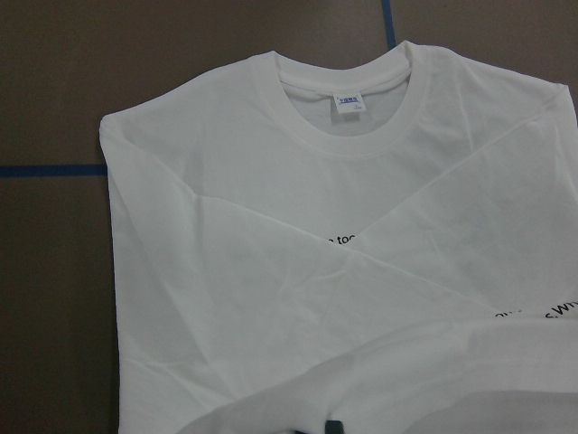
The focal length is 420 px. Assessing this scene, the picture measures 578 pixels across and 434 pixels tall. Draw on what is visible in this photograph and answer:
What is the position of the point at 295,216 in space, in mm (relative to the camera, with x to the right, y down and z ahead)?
(6, -3, 396)

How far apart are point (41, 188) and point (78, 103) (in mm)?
86

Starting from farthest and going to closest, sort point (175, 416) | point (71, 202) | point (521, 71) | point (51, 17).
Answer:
1. point (521, 71)
2. point (51, 17)
3. point (71, 202)
4. point (175, 416)

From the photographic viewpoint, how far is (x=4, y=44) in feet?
1.28

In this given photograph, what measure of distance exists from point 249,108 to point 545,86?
0.35 meters

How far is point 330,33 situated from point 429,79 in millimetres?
118

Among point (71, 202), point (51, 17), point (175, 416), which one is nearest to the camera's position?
point (175, 416)

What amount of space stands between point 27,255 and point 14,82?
0.16 meters

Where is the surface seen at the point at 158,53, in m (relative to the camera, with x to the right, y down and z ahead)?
(-0.129, -0.164, 0.414)

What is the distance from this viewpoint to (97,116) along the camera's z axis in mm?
391

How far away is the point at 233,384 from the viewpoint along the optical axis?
14.02 inches

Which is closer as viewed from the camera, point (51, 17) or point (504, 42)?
point (51, 17)

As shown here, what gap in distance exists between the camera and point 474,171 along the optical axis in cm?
43.7

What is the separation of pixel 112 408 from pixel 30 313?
0.344ft

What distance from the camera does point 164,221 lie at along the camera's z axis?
0.38 metres

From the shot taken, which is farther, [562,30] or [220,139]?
[562,30]

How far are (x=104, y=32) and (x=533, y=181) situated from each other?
1.532 feet

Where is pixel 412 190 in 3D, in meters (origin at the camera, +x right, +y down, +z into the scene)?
(0.123, -0.029, 0.421)

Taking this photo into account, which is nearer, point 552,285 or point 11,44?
point 11,44

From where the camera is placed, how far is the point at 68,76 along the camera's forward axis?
1.294ft

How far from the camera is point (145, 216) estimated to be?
374mm

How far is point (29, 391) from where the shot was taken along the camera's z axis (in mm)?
339

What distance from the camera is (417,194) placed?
1.378 ft
